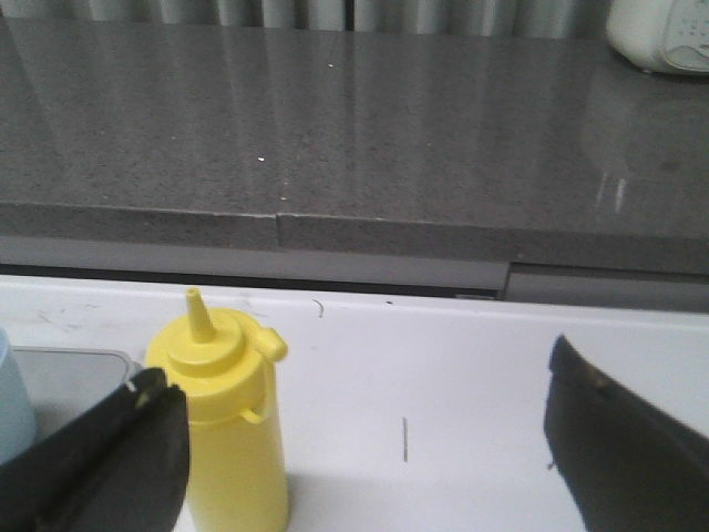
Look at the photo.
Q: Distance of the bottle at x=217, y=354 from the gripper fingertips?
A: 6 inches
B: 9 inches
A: A
